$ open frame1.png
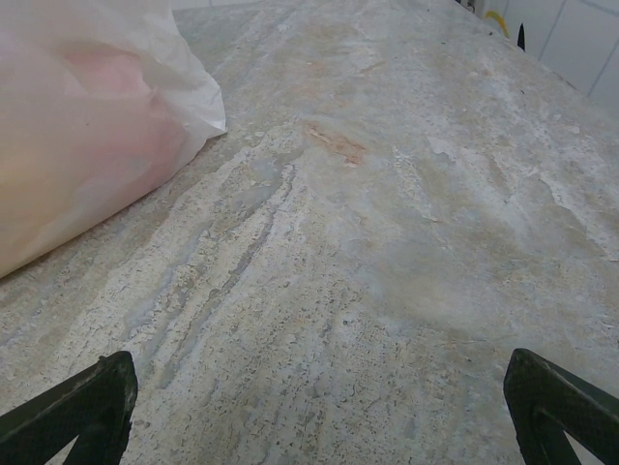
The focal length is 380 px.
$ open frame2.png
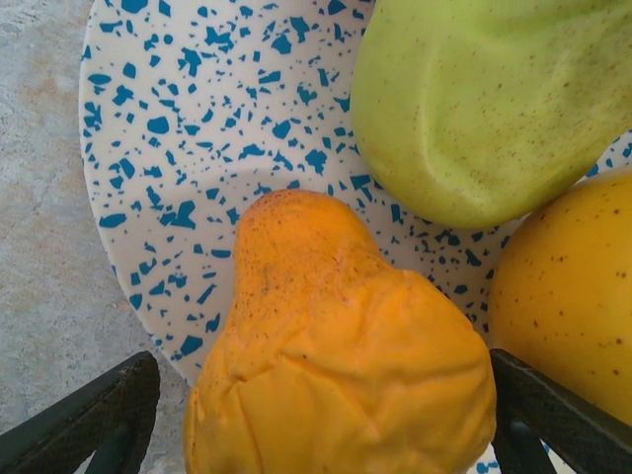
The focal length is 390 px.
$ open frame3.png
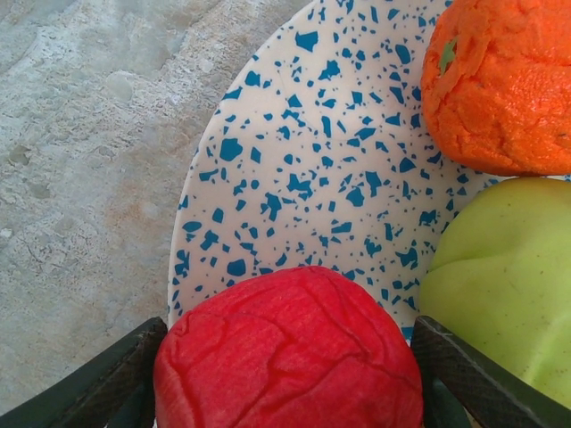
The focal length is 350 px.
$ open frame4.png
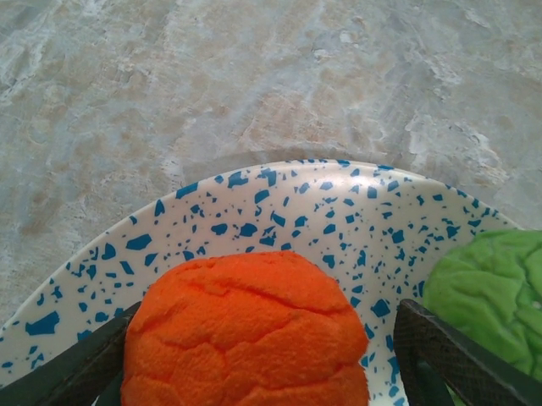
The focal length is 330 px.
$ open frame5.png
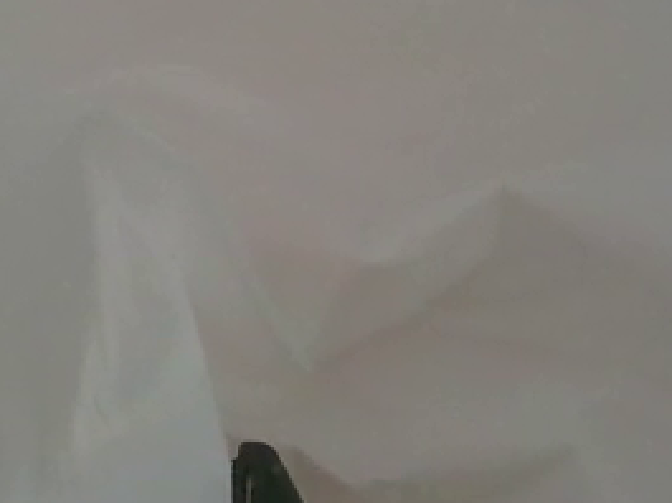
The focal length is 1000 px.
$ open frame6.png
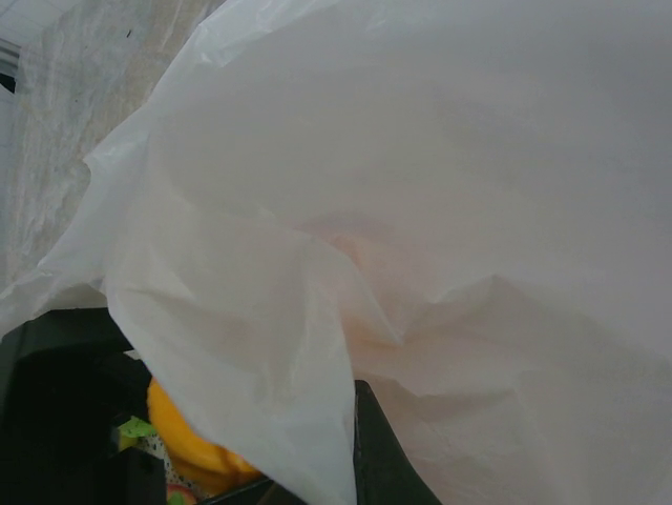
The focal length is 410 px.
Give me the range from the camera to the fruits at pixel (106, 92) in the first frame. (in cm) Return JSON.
{"answer_cm": 16}
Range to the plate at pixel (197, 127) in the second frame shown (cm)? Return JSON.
{"answer_cm": 12}
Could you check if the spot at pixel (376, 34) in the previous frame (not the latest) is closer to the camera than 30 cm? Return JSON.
{"answer": true}
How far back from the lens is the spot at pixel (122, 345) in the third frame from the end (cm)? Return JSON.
{"answer_cm": 8}
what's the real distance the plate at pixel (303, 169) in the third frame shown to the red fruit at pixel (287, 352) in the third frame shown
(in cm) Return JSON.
{"answer_cm": 7}
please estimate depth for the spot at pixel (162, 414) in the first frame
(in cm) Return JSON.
{"answer_cm": 13}
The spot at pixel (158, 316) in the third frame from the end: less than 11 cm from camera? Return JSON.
{"answer": true}
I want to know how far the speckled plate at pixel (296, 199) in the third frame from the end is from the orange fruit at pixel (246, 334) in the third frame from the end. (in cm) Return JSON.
{"answer_cm": 7}
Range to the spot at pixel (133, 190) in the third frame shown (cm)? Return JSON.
{"answer_cm": 12}
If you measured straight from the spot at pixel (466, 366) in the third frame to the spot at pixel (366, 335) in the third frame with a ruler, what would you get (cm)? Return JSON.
{"answer_cm": 2}
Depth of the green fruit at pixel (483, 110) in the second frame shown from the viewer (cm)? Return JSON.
{"answer_cm": 8}
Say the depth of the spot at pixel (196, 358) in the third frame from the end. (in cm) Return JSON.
{"answer_cm": 6}
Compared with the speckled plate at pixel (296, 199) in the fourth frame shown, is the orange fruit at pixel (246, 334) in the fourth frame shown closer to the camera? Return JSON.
{"answer": true}
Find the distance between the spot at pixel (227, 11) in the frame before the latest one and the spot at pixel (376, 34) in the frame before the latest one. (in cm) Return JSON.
{"answer_cm": 4}
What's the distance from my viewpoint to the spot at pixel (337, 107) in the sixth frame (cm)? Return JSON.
{"answer_cm": 24}
